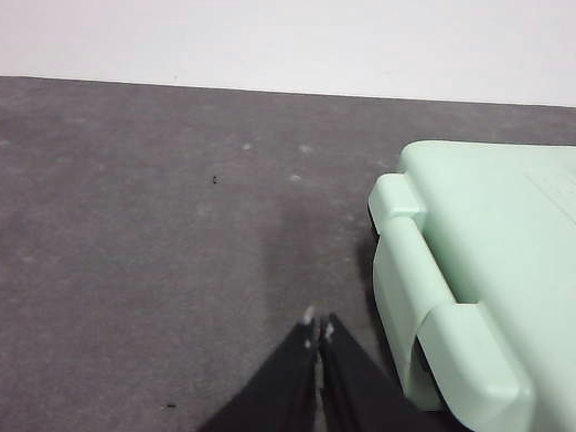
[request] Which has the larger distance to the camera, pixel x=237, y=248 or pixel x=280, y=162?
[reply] Pixel x=280, y=162
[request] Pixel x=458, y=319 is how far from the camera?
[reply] Roughly 201 mm
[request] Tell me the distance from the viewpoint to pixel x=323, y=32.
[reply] Roughly 663 mm
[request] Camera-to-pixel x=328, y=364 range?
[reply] Roughly 102 mm
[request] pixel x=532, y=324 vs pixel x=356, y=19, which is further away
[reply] Pixel x=356, y=19
